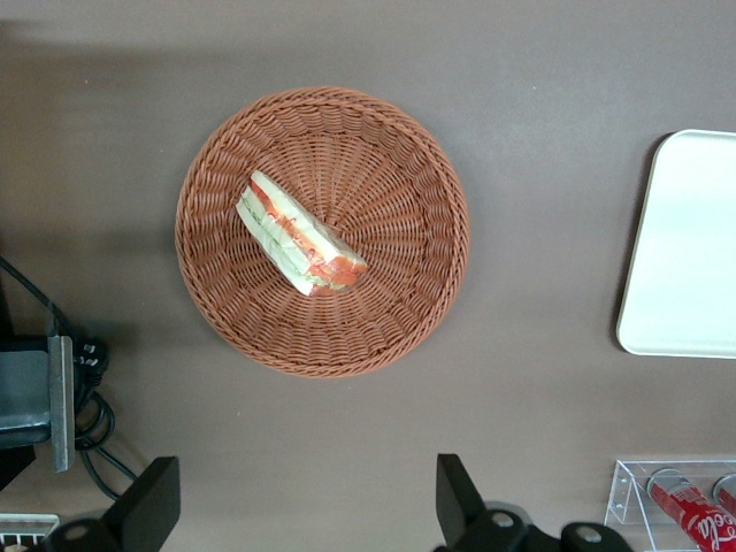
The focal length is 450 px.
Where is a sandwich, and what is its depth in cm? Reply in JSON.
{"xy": [297, 234], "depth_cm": 39.7}
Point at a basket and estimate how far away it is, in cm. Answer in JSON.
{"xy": [403, 299], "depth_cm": 51.4}
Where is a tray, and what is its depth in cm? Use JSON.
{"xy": [690, 252], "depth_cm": 52.6}
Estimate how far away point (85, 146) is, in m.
0.46
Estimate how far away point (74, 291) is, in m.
0.50
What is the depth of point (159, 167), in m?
0.47
